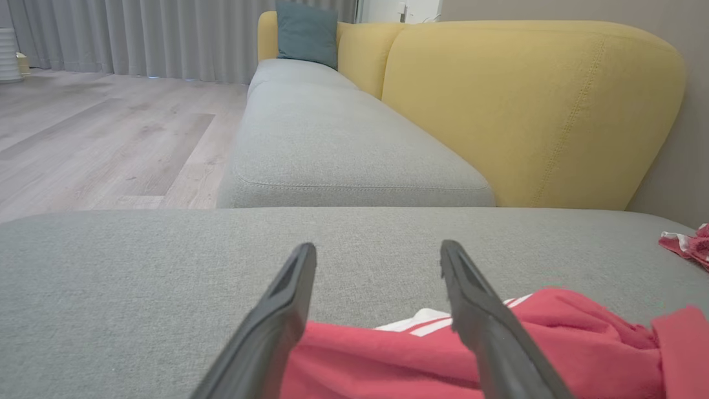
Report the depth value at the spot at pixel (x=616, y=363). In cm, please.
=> 15.8cm
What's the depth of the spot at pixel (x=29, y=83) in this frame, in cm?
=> 245.2cm
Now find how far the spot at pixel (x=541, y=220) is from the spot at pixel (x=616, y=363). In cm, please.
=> 31.1cm
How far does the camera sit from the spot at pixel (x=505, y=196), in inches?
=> 27.4in
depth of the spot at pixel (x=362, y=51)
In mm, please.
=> 1887mm
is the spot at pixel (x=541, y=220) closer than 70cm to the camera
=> yes
